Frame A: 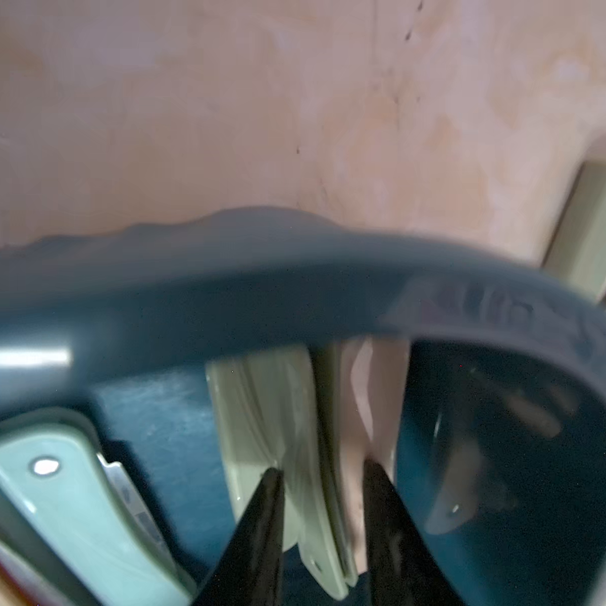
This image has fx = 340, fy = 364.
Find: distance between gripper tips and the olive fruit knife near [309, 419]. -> roughly 22 mm
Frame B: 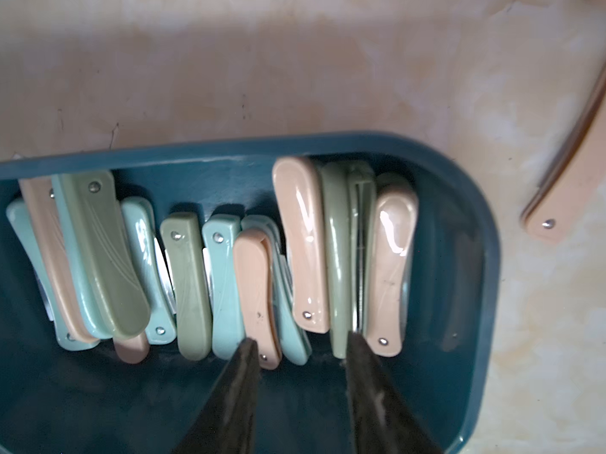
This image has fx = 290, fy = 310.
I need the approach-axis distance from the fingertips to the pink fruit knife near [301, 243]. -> roughly 62 mm
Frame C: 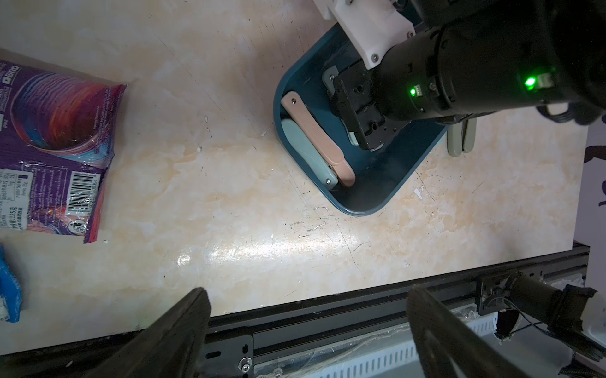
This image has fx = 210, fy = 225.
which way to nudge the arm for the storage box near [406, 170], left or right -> right
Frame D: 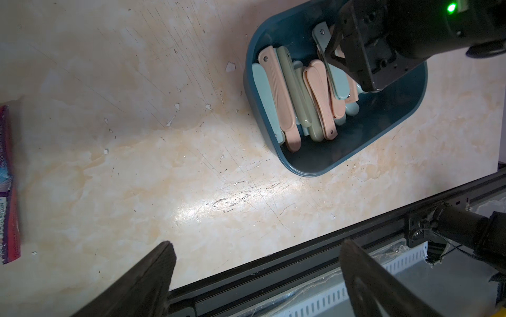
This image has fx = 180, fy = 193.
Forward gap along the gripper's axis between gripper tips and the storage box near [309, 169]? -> roughly 113 mm
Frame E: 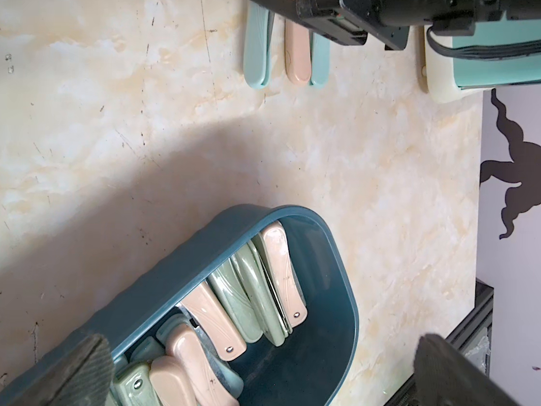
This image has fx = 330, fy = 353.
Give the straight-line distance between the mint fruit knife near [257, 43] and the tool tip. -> roughly 202 mm
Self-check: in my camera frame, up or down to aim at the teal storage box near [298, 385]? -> down
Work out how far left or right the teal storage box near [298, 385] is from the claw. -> right 34 mm
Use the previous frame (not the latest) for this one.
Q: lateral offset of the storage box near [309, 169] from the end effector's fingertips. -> right 63 mm
